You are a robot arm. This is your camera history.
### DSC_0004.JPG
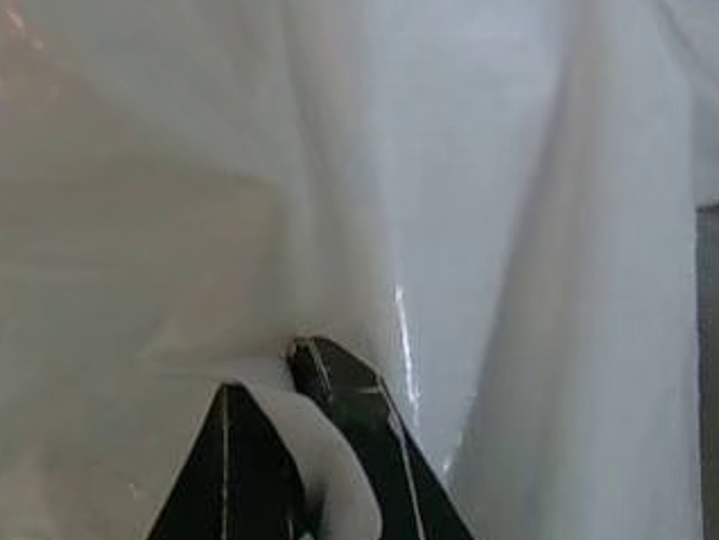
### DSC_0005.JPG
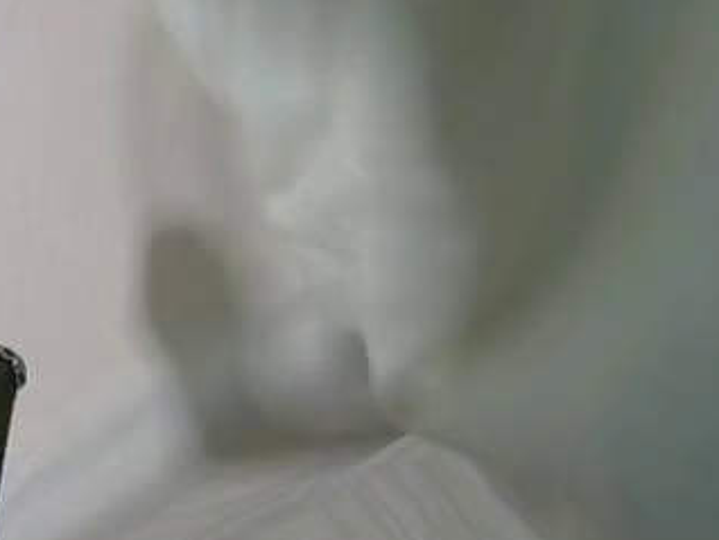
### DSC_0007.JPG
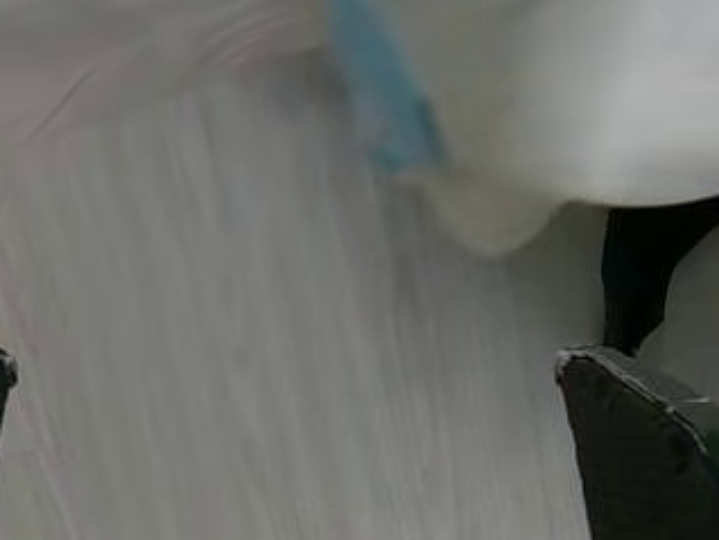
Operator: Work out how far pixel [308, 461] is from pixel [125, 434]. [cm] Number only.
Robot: 13.9
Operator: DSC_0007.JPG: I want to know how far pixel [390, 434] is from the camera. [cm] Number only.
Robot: 67.2
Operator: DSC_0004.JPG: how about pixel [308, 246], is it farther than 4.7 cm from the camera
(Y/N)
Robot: Y
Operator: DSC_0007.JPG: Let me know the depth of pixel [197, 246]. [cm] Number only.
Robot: 63.9
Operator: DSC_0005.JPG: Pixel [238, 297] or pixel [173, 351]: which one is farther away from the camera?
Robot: pixel [173, 351]
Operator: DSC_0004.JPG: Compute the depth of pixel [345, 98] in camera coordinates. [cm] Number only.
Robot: 11.3
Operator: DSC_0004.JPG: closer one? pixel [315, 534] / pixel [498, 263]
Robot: pixel [315, 534]
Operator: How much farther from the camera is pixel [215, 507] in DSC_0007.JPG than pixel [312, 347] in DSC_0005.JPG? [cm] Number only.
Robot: 58.3
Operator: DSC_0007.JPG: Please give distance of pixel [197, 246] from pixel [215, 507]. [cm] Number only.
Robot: 20.3
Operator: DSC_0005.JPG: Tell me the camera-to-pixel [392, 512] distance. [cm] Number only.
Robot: 71.8
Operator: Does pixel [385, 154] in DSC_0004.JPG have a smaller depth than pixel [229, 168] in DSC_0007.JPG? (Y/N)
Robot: Y
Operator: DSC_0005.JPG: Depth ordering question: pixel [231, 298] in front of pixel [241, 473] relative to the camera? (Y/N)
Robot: Y
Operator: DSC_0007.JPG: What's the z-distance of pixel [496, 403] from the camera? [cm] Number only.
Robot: 66.1
